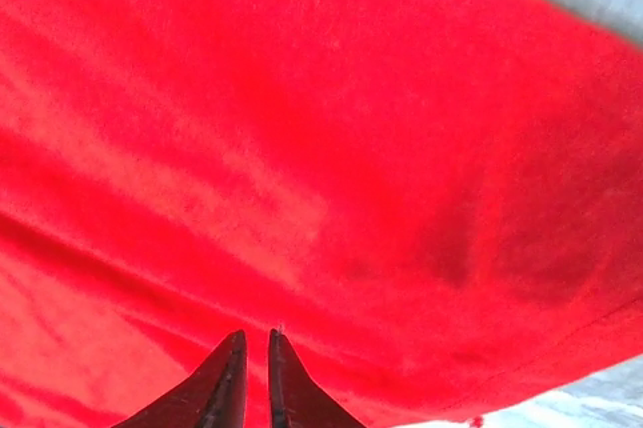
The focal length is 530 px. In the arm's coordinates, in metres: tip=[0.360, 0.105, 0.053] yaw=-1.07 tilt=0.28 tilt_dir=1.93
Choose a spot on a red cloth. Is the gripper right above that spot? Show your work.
Red cloth: pixel (108, 167)
Where the gripper would land: (291, 251)
Gap right in the picture ~ -0.062 m
Gap up in the picture ~ 0.022 m
Picture right, in the arm's axes = (cos(yaw), sin(yaw)) = (cos(-1.07), sin(-1.07)) = (0.480, -0.877)
Picture up, in the arm's axes = (-sin(yaw), cos(yaw)) = (0.877, 0.480)
Move = gap right * picture right + gap up * picture up = -0.062 * (0.480, -0.877) + 0.022 * (0.877, 0.480) = (-0.010, 0.065) m
New position = tip + move = (0.360, 0.105) + (-0.010, 0.065) = (0.350, 0.170) m
Distance to move = sqrt((-0.010)**2 + 0.065**2) = 0.066 m
Lined up (within 0.02 m)? 0.066 >= 0.02, so no
